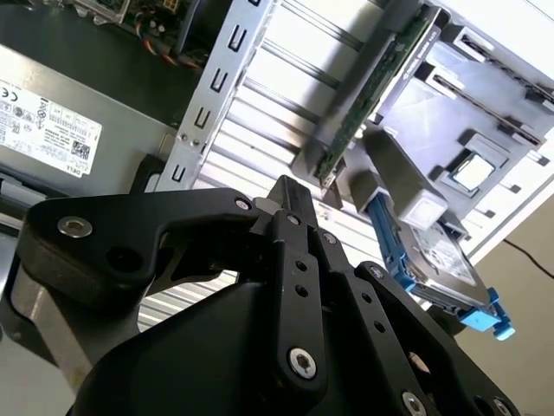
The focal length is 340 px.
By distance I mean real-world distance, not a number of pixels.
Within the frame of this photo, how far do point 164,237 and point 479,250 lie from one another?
0.466 m

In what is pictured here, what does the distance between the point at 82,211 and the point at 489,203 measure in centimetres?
44.6

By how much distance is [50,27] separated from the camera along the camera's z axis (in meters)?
0.233

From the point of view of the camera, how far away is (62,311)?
65mm

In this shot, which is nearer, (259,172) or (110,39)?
(110,39)

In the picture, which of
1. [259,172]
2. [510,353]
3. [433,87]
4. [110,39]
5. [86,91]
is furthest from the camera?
[510,353]

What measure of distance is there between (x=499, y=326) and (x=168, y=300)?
1.314ft

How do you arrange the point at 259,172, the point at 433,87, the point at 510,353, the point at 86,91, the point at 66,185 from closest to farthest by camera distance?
the point at 86,91, the point at 66,185, the point at 433,87, the point at 259,172, the point at 510,353

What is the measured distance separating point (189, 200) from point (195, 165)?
0.346ft

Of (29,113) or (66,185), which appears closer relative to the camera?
(29,113)

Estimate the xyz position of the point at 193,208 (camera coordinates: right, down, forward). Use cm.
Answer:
(-2.3, 0.0, 9.5)

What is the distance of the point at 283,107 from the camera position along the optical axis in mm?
350

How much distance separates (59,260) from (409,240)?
29.4 cm

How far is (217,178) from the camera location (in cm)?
39.3

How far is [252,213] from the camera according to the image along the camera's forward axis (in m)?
0.114

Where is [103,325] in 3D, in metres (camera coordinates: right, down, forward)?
(-0.033, 0.023, 0.066)

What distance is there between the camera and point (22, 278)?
0.228ft

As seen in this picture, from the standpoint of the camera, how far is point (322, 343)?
0.069 meters

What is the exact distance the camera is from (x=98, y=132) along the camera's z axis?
20.4cm

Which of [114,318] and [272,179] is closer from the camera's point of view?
[114,318]

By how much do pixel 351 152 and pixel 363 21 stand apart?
0.407 ft

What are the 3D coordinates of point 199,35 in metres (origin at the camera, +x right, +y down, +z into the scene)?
(-0.040, -0.090, 0.179)

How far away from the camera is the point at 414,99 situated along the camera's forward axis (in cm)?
33.6
